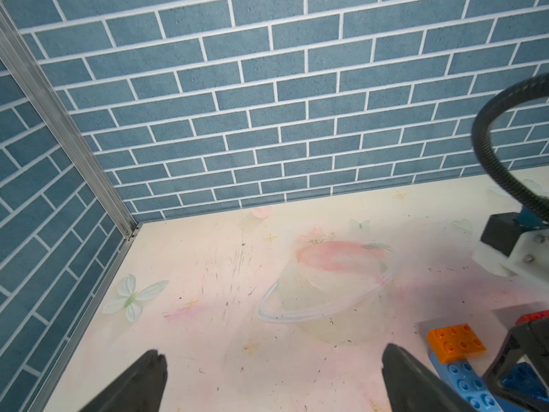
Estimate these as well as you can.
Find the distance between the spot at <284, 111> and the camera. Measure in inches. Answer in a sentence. Relative to the camera, the spot at <284, 111> sits at a depth of 19.2 inches.
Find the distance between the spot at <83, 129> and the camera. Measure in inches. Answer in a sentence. Relative to the camera, the spot at <83, 129> sits at a depth of 19.2 inches.
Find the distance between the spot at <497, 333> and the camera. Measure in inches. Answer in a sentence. Relative to the camera, the spot at <497, 333> sits at a depth of 11.8 inches.
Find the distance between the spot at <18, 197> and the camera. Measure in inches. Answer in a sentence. Relative to the camera, the spot at <18, 197> sits at a depth of 14.9 inches.
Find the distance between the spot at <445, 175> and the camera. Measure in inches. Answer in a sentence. Relative to the camera, the spot at <445, 175> sits at a depth of 23.3 inches.
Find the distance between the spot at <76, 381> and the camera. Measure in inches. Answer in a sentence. Relative to the camera, the spot at <76, 381> sits at a depth of 12.5 inches.
